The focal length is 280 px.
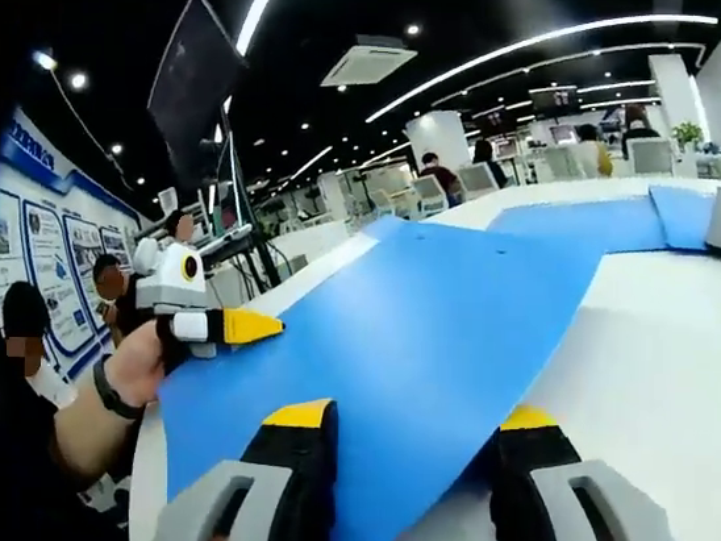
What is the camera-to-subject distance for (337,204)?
5584 millimetres

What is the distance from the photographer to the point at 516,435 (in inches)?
2.73

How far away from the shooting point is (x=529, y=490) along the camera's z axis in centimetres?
4.4

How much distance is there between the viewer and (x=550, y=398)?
109 millimetres

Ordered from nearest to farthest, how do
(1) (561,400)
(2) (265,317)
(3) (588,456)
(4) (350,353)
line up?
1. (3) (588,456)
2. (1) (561,400)
3. (4) (350,353)
4. (2) (265,317)

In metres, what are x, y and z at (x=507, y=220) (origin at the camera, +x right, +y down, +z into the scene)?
(0.257, -0.092, 0.438)

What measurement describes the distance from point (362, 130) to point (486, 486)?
610.4 cm

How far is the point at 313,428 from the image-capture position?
86 millimetres

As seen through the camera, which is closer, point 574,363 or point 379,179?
point 574,363

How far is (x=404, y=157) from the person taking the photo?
5480 millimetres

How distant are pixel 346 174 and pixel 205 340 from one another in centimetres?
567.4

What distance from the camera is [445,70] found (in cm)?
380.7

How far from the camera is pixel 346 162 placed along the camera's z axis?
5693mm

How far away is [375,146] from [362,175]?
2.440 ft

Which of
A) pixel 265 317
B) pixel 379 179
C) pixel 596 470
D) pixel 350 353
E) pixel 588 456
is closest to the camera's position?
pixel 596 470

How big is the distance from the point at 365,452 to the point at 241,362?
0.149m

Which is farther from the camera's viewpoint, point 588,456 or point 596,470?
point 588,456

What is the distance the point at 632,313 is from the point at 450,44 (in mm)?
4640

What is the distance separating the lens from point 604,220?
25.8 centimetres

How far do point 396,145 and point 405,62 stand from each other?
225.5 cm

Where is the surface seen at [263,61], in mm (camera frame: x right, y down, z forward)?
(-1308, -2542, 2548)

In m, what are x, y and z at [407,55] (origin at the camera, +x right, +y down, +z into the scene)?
(0.488, -2.898, 2.883)

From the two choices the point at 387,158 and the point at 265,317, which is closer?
the point at 265,317
